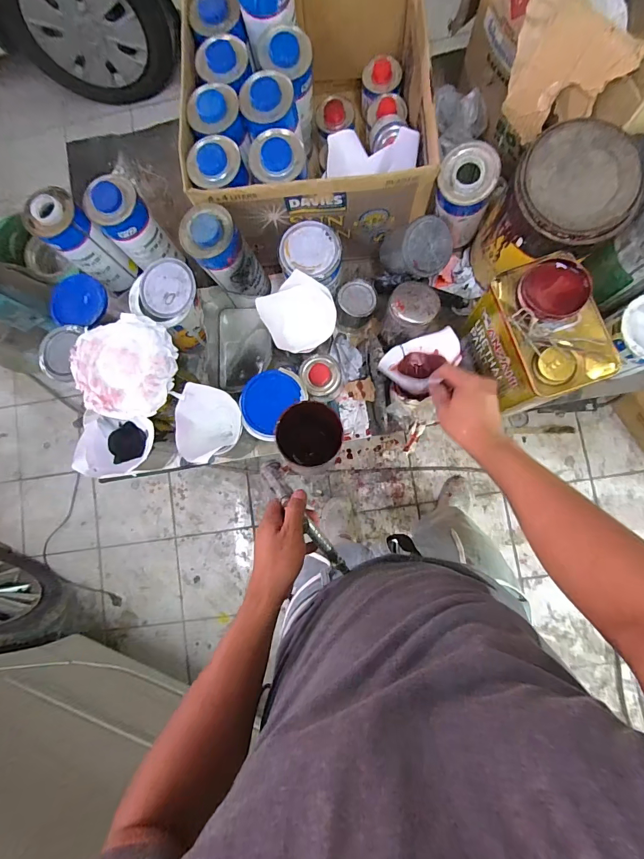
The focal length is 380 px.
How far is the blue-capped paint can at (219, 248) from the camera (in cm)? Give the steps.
Opposite edges: (191, 207), (251, 305)
Actual span ~ 19.3 cm
Apparent span = sqrt((251 - 191)**2 + (305 - 207)**2) = 115 px
Depth = focal length * actual span / apparent span = 380 * 19.3 / 115 = 63.8 cm
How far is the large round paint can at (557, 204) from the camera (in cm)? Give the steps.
Opposite edges: (471, 246), (643, 185)
Actual span ~ 28.6 cm
Apparent span = sqrt((643 - 471)**2 + (246 - 185)**2) = 182 px
Depth = focal length * actual span / apparent span = 380 * 28.6 / 182 = 59.7 cm
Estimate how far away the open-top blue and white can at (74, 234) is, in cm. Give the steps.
Opposite edges: (32, 194), (128, 290)
Actual span ~ 24.0 cm
Apparent span = sqrt((128 - 32)**2 + (290 - 194)**2) = 136 px
Depth = focal length * actual span / apparent span = 380 * 24.0 / 136 = 67.1 cm
